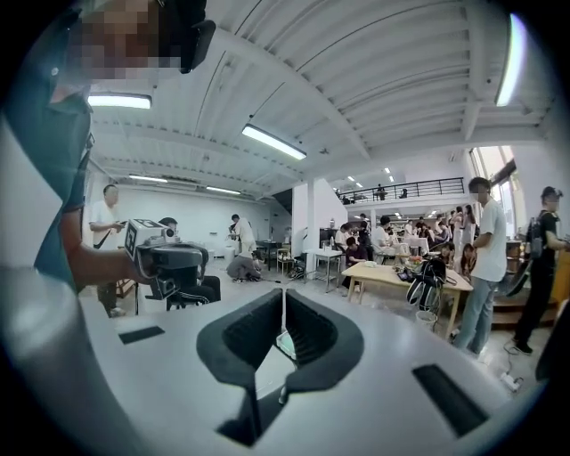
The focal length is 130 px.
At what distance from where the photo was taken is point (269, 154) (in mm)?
2676

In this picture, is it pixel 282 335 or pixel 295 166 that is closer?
pixel 282 335

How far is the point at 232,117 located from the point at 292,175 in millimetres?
2085

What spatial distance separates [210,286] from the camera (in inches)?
56.85

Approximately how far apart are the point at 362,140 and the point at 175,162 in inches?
165.43

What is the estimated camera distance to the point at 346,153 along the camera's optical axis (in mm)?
2485

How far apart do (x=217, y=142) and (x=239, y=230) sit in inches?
79.88

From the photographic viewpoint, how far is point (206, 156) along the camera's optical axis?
8.401 feet

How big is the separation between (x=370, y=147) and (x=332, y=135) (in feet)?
2.734

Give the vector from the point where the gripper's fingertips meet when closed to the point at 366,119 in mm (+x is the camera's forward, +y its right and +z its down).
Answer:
(1370, 1151, -1592)

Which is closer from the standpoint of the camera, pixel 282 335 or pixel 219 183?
pixel 282 335

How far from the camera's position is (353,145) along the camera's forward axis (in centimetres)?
218.3

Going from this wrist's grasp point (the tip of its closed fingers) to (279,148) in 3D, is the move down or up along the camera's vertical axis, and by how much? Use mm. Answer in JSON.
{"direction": "up", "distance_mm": 1271}

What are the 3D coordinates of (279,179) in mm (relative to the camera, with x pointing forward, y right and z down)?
(4082, -276, -1447)

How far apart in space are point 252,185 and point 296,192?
5.175 feet

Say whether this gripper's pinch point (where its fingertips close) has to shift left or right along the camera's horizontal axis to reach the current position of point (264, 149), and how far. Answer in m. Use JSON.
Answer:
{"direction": "left", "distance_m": 0.477}

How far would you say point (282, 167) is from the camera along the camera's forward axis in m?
3.195

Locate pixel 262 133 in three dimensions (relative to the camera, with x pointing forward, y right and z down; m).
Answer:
(1.573, -0.345, -1.240)

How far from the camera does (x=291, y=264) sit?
152.31 inches

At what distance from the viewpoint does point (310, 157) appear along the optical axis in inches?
108.54

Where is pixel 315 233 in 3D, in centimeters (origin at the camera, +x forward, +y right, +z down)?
(332.4, 70.1, 21.6)

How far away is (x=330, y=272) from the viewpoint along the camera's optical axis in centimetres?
300.9

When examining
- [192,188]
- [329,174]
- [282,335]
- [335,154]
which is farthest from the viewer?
[192,188]

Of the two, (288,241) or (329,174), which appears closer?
(329,174)

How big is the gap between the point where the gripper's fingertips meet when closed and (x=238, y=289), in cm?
290.8

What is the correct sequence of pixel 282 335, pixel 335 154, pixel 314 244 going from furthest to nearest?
pixel 314 244, pixel 335 154, pixel 282 335

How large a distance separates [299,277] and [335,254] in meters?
1.226
